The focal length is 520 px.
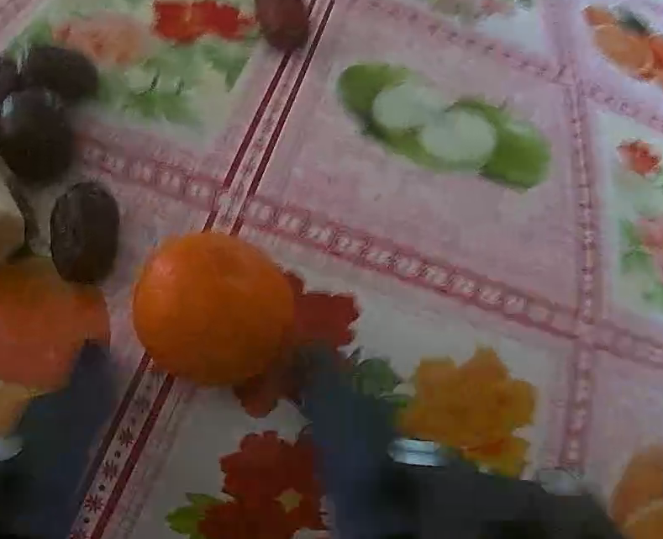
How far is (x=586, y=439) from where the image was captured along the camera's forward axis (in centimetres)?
13.9

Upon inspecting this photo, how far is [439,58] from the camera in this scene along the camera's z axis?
19.9 centimetres

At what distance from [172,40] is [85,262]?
0.099 meters

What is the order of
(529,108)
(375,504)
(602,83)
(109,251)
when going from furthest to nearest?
1. (602,83)
2. (529,108)
3. (109,251)
4. (375,504)

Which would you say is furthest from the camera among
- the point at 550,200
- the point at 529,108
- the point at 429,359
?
the point at 529,108

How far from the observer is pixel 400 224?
0.157m

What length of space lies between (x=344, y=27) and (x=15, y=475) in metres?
0.192

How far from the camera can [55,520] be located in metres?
0.063

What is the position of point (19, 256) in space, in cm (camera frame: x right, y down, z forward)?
(-8.5, -0.2, 12.4)

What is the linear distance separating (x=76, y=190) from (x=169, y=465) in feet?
0.241

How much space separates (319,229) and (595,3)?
9.63 inches

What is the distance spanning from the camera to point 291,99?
17.0cm

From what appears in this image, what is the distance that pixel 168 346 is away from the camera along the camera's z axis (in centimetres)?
10.7

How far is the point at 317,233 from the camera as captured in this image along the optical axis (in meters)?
0.149

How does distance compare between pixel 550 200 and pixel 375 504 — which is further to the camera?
pixel 550 200

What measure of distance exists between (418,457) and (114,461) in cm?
7.2

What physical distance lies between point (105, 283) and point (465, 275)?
104 mm

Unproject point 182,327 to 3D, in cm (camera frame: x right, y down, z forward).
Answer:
(-3.1, 1.2, 10.5)

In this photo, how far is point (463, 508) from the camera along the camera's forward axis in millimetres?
72

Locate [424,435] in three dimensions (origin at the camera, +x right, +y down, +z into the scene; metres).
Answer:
(0.026, 0.043, 0.131)

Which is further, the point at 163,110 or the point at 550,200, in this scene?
the point at 550,200

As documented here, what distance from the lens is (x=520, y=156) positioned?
0.599 feet

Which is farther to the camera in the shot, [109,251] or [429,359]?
[429,359]
